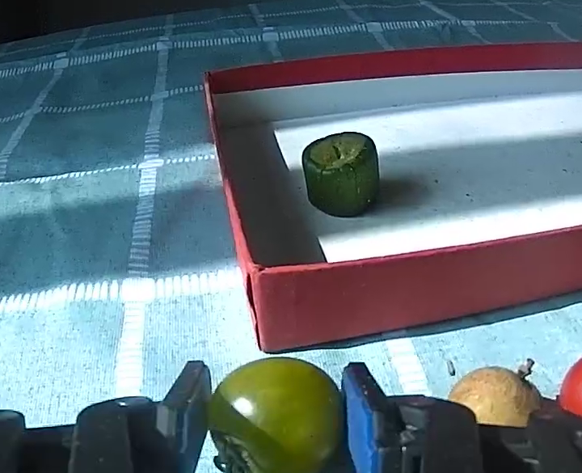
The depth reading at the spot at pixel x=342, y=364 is 19.1 cm.
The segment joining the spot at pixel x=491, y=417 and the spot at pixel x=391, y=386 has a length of 4.6 cm.
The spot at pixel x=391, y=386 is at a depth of 18.3 cm.
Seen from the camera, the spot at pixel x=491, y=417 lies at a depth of 14.0 cm.
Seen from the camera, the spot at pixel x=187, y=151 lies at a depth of 32.3 cm.
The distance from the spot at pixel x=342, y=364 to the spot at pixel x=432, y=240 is 7.7 cm.
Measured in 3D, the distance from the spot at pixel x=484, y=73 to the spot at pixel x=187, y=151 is 19.0 cm.
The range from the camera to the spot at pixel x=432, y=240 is 24.2 cm.
